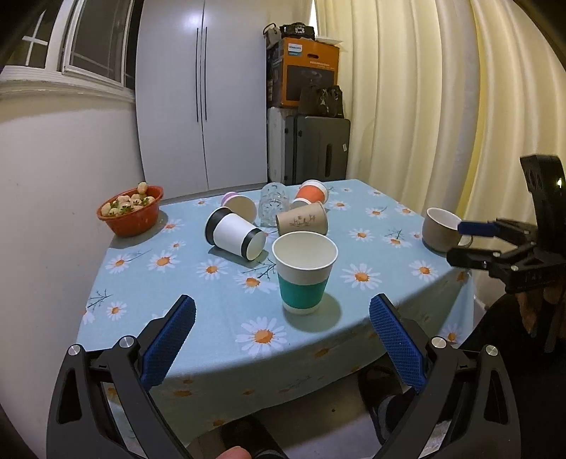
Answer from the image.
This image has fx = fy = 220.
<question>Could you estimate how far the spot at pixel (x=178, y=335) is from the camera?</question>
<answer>The camera is 0.086 m from the spot at pixel (x=178, y=335).</answer>
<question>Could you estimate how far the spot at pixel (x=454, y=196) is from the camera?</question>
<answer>The camera is 0.742 m from the spot at pixel (x=454, y=196).</answer>
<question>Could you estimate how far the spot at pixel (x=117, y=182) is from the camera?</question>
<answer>The camera is 0.946 m from the spot at pixel (x=117, y=182).</answer>
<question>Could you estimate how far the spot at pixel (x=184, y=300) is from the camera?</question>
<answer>The camera is 0.098 m from the spot at pixel (x=184, y=300).</answer>
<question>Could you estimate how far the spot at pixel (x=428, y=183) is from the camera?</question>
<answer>The camera is 0.888 m from the spot at pixel (x=428, y=183).</answer>
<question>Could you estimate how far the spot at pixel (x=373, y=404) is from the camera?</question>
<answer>The camera is 0.430 m from the spot at pixel (x=373, y=404).</answer>
